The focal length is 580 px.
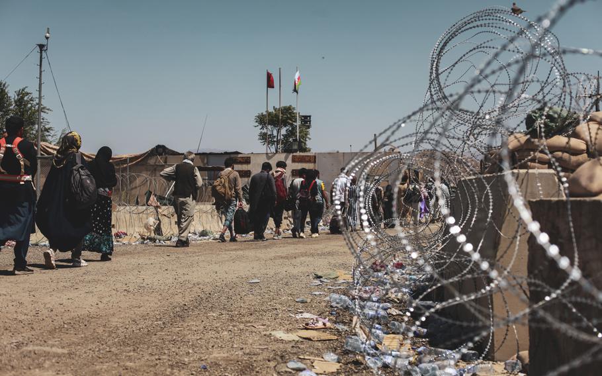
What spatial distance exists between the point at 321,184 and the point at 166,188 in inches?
251

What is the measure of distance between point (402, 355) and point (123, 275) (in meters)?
4.08

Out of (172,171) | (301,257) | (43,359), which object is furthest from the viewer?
(172,171)

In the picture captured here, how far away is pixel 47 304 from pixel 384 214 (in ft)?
44.4

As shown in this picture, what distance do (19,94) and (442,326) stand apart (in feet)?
101

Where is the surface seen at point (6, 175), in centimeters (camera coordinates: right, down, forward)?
(-343, -15, 671)

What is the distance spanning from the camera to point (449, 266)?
200 inches

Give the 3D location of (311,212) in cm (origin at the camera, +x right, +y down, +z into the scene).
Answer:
(25, 56, 1336)

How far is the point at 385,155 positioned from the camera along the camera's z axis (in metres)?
4.51

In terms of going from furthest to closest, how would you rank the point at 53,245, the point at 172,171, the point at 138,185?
the point at 138,185 → the point at 172,171 → the point at 53,245

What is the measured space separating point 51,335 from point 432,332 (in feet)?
9.84

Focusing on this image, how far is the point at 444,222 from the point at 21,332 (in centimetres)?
351

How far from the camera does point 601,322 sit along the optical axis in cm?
240

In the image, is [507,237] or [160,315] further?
[160,315]

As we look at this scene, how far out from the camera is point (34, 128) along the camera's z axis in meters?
32.1

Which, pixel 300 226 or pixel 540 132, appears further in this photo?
pixel 300 226

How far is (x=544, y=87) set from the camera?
12.4 feet

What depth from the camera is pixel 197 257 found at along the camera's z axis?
349 inches

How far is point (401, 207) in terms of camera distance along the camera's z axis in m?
16.1

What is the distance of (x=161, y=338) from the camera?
412cm

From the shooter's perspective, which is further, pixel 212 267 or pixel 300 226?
pixel 300 226

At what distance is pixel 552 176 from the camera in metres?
3.61

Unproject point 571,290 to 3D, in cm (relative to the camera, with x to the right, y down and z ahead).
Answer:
(127, 48, 270)
